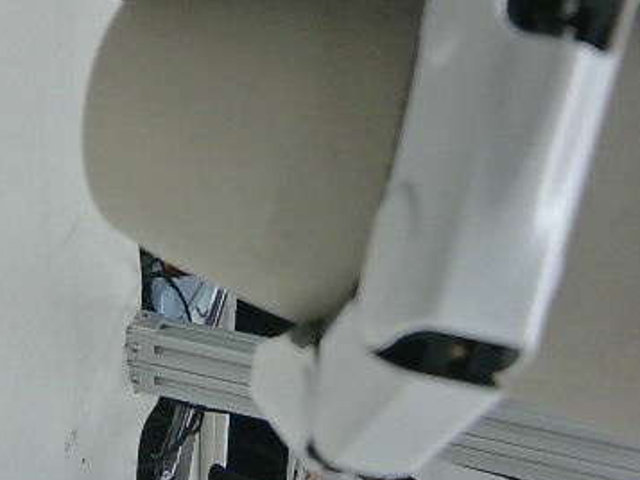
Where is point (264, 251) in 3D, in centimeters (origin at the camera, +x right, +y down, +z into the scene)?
(-0.8, 0.2, 11.3)

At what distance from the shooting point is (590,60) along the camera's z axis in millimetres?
76

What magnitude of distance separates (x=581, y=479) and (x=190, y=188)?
58.4 centimetres

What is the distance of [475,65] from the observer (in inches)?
3.13

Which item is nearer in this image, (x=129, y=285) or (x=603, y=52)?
(x=603, y=52)

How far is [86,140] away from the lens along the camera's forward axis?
0.126 meters

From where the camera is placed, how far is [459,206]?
0.082 meters

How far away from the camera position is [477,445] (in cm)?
63.5

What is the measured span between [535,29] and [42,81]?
1.414 ft

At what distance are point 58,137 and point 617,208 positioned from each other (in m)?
0.448

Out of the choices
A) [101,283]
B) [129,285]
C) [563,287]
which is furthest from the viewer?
[129,285]

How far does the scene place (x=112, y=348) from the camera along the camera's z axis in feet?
2.170

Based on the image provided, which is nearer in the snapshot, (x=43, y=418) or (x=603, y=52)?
(x=603, y=52)

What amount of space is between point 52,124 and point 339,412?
0.424m

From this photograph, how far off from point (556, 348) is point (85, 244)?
505 millimetres

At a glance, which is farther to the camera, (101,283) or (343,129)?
(101,283)

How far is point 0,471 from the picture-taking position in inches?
19.83

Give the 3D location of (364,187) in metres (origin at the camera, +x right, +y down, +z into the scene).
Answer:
(0.006, -0.007, 0.104)

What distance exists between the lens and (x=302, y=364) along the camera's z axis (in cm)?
11.5

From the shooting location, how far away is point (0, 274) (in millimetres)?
456

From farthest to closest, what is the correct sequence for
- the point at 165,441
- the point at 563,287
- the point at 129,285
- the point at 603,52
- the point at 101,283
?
1. the point at 165,441
2. the point at 129,285
3. the point at 101,283
4. the point at 563,287
5. the point at 603,52

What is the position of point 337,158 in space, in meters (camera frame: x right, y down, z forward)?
(0.002, -0.010, 0.105)

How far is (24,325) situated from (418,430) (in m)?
0.443
